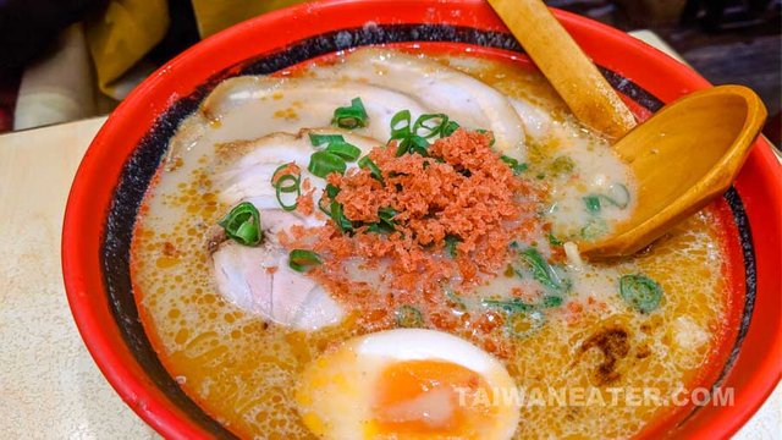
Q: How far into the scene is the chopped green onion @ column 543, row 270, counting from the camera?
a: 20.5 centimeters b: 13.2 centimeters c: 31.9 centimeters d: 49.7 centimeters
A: c
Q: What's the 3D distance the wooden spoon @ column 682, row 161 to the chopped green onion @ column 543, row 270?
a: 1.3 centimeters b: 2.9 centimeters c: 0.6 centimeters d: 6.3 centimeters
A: d
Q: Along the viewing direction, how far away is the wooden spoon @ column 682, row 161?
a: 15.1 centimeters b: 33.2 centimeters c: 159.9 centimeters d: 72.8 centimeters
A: b
